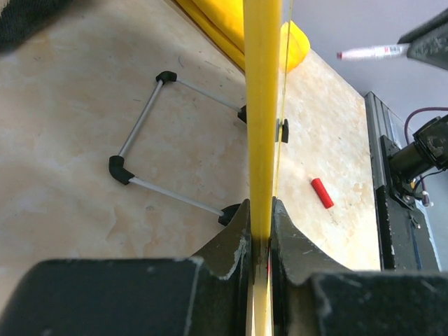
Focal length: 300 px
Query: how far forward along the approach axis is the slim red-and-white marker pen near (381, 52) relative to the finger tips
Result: 6.3in
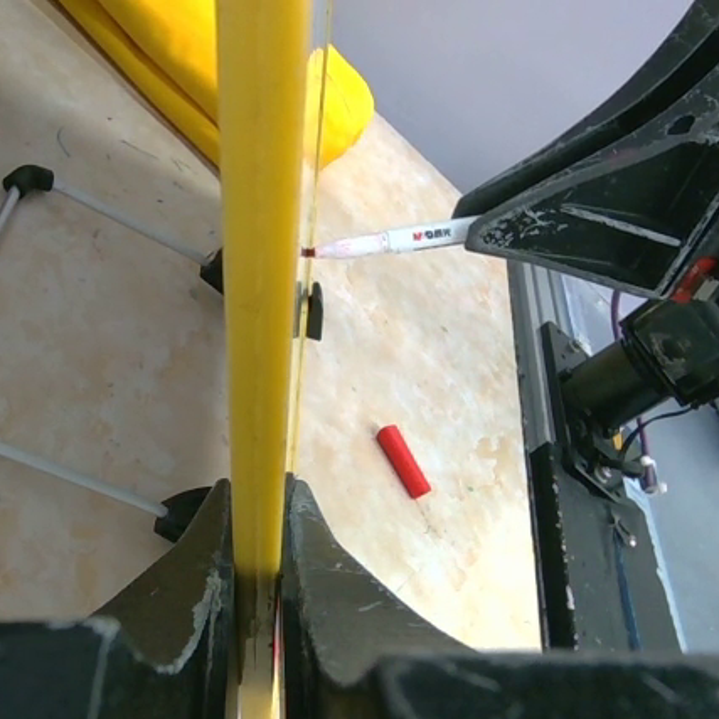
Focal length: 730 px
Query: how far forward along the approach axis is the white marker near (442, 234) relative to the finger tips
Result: 5.9in
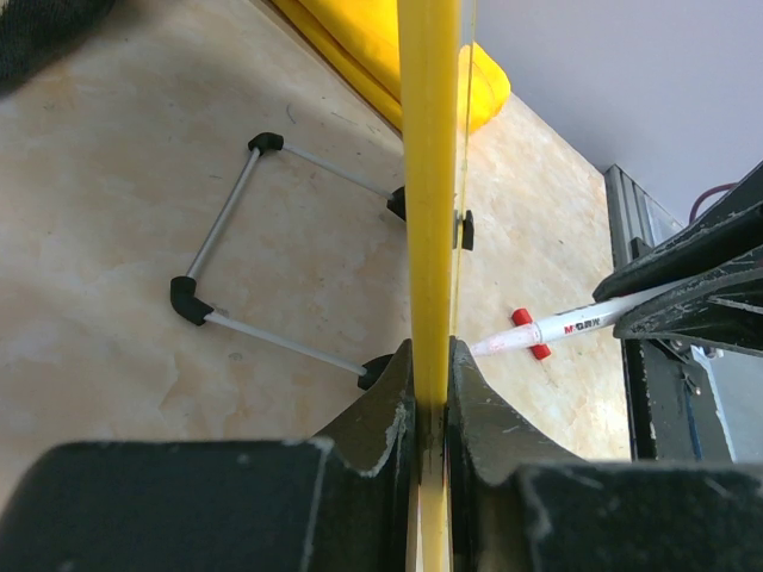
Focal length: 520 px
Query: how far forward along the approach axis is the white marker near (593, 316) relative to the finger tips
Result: 1.5in
